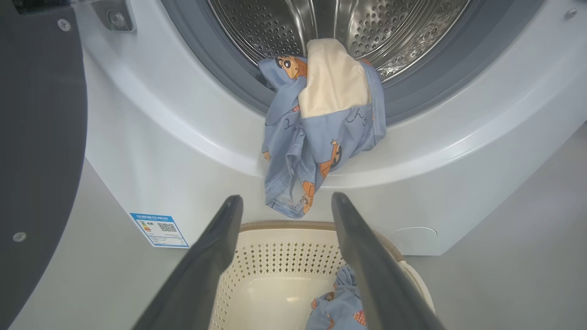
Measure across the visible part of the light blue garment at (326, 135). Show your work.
True size ≈ 12.5 cm
Edge pixels: (264, 137), (384, 134)
Apparent size = √((384 - 264)² + (137 - 134)²) = 120 px
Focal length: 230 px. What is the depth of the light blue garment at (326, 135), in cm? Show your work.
Depth = focal length · true size / apparent size = 230 · 12.5 / 120 = 24.0 cm
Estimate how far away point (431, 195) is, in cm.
31.7
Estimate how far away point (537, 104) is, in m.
0.22
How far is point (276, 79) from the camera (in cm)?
23.2
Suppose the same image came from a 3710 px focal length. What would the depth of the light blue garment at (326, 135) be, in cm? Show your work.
Depth = focal length · true size / apparent size = 3710 · 12.5 / 120 = 386.5 cm
